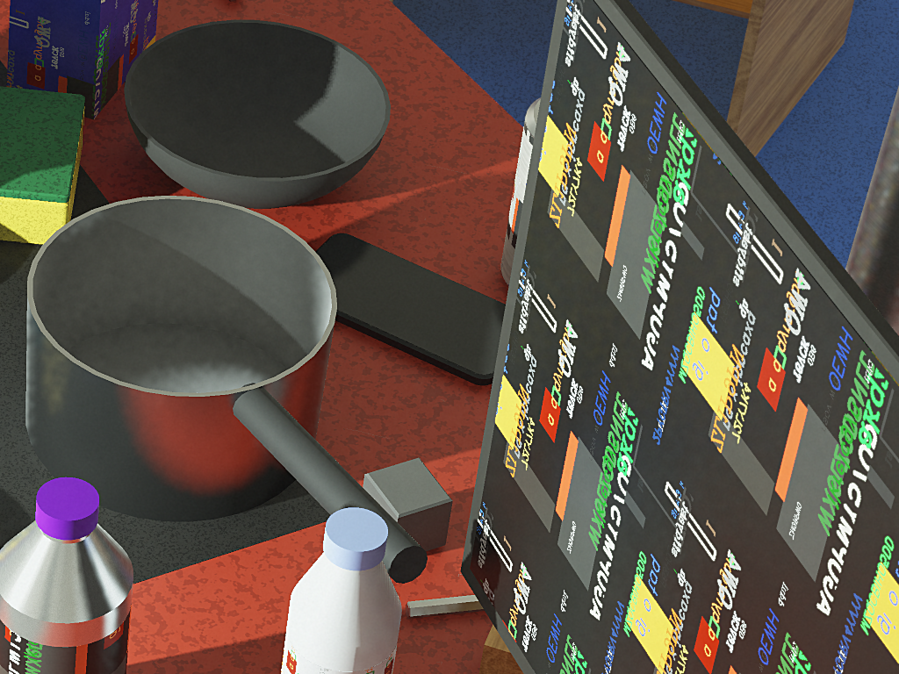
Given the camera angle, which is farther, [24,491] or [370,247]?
[370,247]

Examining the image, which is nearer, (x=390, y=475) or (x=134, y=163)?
(x=390, y=475)

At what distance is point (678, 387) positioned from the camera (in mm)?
1390

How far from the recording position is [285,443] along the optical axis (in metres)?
1.72

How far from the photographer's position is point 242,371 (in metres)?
1.91

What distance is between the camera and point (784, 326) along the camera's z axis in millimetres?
1296

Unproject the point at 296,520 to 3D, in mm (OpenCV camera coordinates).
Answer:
(-85, 101, 1827)

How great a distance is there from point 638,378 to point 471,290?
0.57 m

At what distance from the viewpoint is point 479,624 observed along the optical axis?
70.22 inches

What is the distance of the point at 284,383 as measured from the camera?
1776 millimetres

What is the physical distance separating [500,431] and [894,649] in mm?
343

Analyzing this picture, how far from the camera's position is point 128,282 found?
1906mm

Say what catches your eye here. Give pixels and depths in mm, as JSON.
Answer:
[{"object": "bottle", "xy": [345, 603], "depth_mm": 1586}, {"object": "pot", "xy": [192, 333], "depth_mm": 1929}]

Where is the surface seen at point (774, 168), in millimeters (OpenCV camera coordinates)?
(364, -189, 3708)

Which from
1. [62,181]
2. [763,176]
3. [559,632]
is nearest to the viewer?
[763,176]

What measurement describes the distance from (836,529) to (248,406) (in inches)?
20.97

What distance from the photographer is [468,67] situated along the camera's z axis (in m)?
3.79

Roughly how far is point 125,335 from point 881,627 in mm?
747
